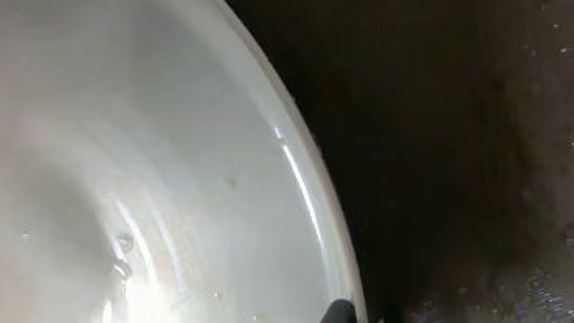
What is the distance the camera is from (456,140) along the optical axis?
90 mm

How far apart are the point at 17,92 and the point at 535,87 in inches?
4.53

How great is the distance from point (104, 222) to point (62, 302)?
2.3 cm

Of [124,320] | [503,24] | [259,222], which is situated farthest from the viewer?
[124,320]

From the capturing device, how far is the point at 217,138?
0.11 metres

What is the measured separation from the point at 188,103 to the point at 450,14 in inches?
2.19

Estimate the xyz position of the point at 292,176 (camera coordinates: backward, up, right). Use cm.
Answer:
(-10.1, -0.3, 0.1)

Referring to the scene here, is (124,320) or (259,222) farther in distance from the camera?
(124,320)

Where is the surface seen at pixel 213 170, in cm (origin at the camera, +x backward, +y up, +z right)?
(-10.9, -0.2, -1.5)

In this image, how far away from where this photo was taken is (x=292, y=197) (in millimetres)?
102

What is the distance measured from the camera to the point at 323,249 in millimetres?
101

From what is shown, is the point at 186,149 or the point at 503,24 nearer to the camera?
the point at 503,24

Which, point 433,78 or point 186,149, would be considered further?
point 186,149

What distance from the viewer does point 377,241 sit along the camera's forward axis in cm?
10.0

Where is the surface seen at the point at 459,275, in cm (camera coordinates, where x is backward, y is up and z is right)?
(-9.4, -2.2, 3.3)

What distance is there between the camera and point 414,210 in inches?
3.77

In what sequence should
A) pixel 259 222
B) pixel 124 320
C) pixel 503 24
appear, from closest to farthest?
1. pixel 503 24
2. pixel 259 222
3. pixel 124 320

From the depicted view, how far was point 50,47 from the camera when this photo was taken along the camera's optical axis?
121 millimetres

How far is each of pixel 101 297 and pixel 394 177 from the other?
77mm

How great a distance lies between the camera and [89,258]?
0.419 feet

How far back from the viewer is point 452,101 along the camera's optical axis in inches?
3.51

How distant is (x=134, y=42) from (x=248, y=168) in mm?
36

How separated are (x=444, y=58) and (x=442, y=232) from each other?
0.108 ft
